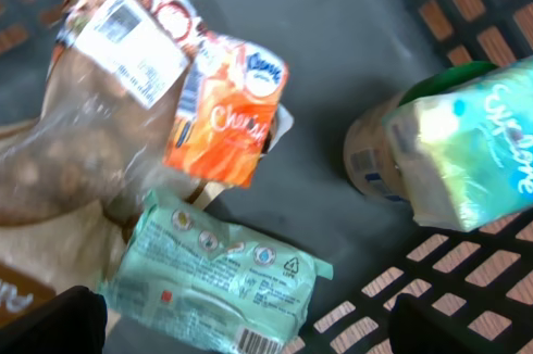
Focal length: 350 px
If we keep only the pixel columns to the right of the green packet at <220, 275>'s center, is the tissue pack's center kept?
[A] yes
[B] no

[A]

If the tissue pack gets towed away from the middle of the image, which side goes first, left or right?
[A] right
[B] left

[A]

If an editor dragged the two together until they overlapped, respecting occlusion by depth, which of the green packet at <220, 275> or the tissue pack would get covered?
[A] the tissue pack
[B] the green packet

[B]

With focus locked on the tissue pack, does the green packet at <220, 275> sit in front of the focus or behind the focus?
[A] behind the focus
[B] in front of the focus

[A]

